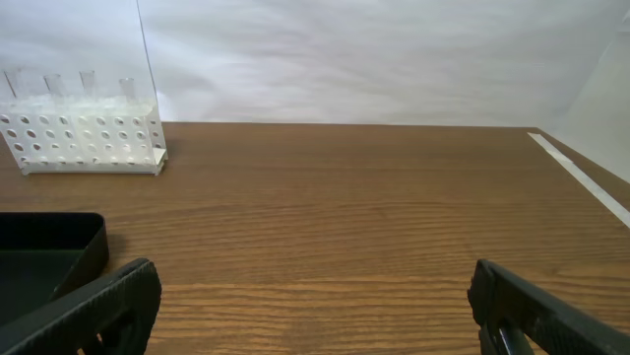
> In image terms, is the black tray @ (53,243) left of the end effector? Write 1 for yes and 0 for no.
1
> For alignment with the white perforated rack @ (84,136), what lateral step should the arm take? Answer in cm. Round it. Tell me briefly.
Best guess: 32 cm to the left.
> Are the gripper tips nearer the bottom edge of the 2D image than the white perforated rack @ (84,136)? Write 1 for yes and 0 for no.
1.
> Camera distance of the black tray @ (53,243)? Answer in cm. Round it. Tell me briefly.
Approximately 31 cm.
